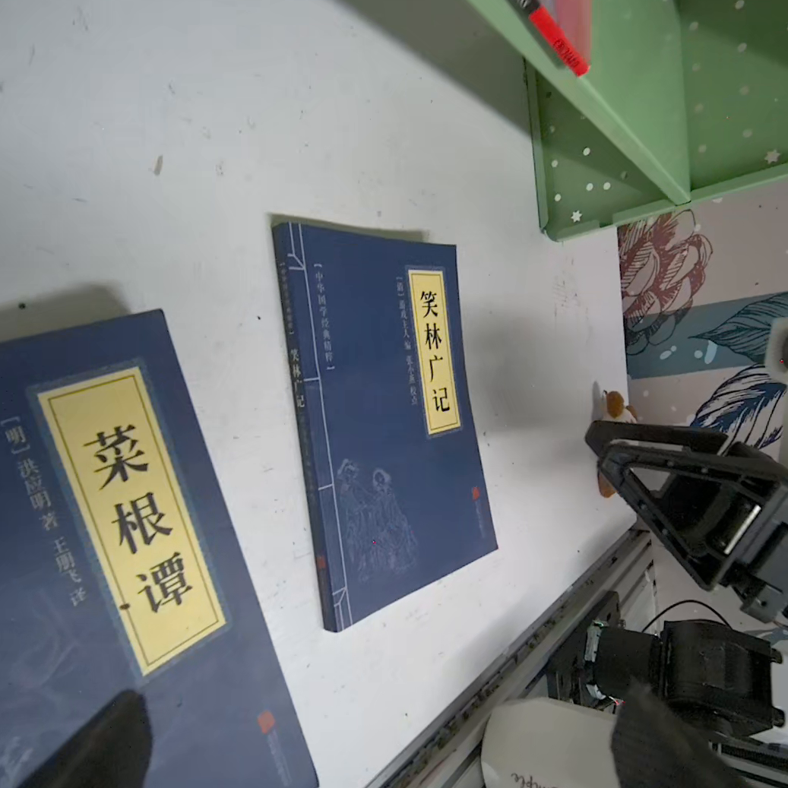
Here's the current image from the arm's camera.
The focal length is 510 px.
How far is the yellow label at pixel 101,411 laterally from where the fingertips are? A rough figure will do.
Estimate: 9 centimeters to the left.
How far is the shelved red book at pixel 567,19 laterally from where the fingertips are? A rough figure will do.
Estimate: 7 centimeters to the right.
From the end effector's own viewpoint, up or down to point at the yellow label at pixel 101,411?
Looks like up.
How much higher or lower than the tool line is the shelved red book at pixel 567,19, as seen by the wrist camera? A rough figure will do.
Roughly 12 centimeters up.
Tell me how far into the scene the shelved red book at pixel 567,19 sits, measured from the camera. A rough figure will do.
I'd estimate 18 centimeters.
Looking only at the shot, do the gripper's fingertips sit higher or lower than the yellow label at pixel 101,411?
In the shot, the gripper's fingertips appear lower than the yellow label at pixel 101,411.
